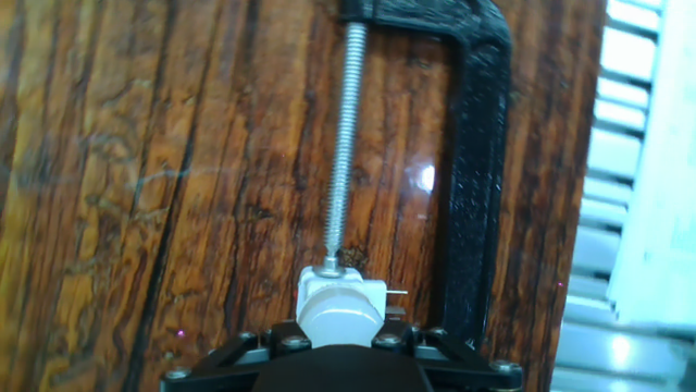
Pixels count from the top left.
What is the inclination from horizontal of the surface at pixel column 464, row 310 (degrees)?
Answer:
3
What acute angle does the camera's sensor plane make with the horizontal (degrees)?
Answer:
12
